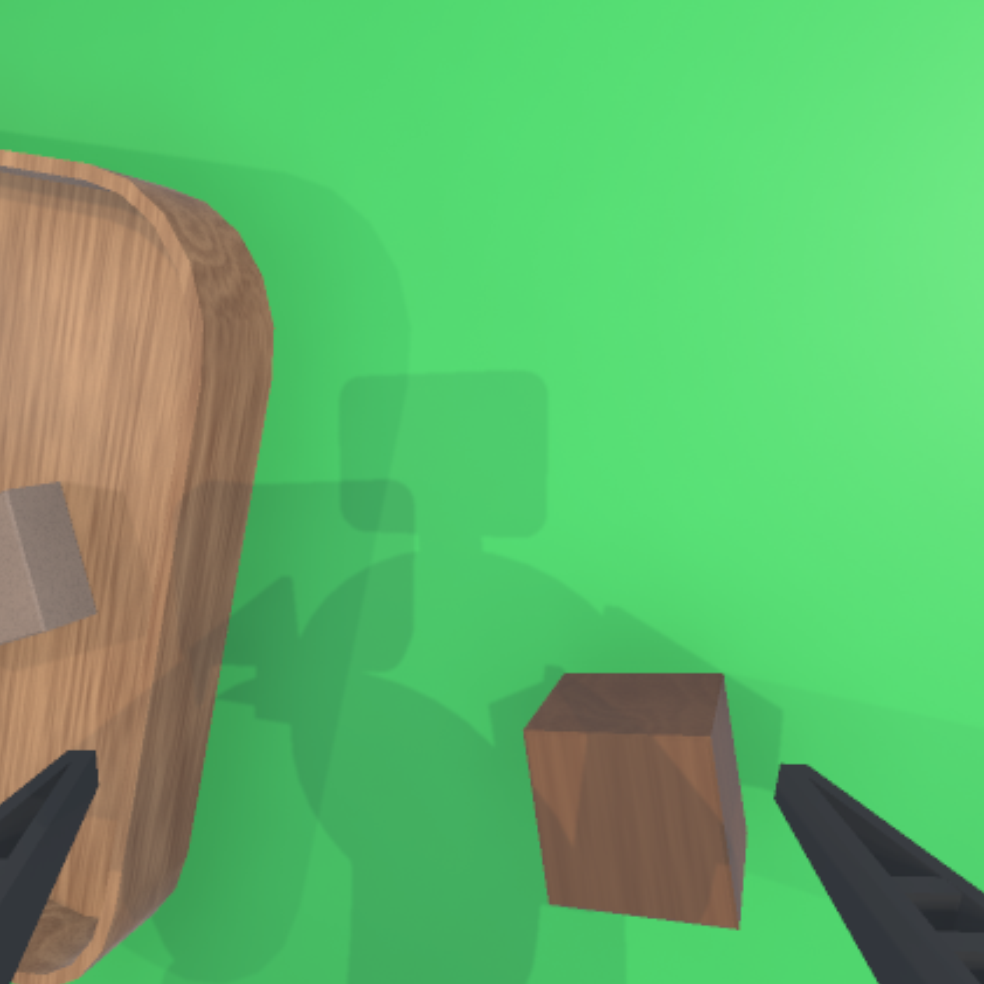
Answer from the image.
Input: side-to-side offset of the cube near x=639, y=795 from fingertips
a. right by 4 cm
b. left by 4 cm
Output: a
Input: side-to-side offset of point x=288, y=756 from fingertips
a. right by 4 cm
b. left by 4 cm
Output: b
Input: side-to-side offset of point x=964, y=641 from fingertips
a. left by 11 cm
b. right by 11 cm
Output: b
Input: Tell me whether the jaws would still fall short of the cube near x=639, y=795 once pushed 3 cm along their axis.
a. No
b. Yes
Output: b
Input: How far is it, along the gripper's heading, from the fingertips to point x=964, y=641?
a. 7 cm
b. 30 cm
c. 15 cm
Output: a
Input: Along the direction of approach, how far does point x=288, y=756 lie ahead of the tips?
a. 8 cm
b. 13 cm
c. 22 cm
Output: b
